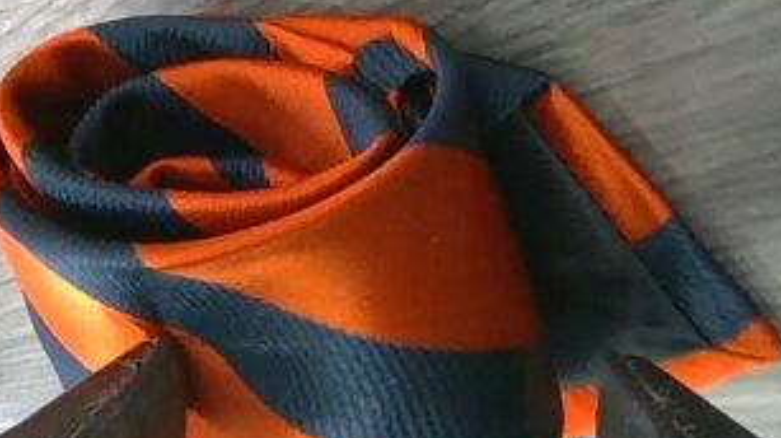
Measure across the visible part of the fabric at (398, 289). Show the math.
Physical size ≈ 9.4 cm
Edges: (25, 293), (737, 286)
Apparent size = sqrt((737 - 25)^2 + (293 - 286)^2) = 712 px
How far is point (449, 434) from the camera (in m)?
0.140
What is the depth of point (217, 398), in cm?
14.2
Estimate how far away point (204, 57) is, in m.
0.157
